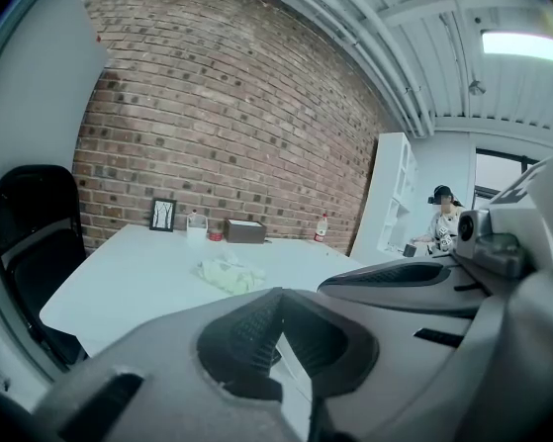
How far apart, point to point, are point 334,129 and the pack near 230,274? 47.3 inches
Is point 186,106 more remote from the camera than the pack near 230,274? Answer yes or no. Yes
Depth check: is point 200,218 in front of point 334,129 from the camera's point of view? Answer yes or no. Yes
